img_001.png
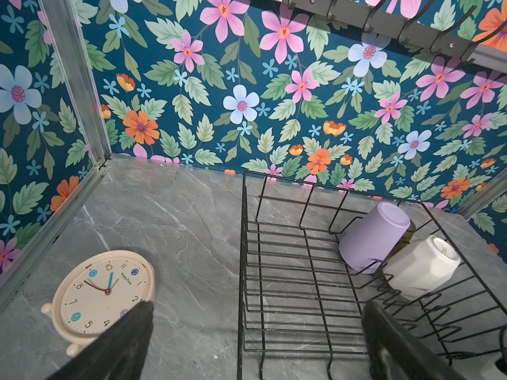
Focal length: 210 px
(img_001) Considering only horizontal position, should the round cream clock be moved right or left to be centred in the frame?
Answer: right
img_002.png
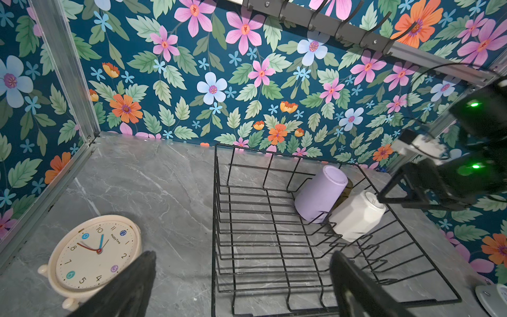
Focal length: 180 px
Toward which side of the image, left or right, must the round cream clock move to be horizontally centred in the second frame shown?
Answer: right
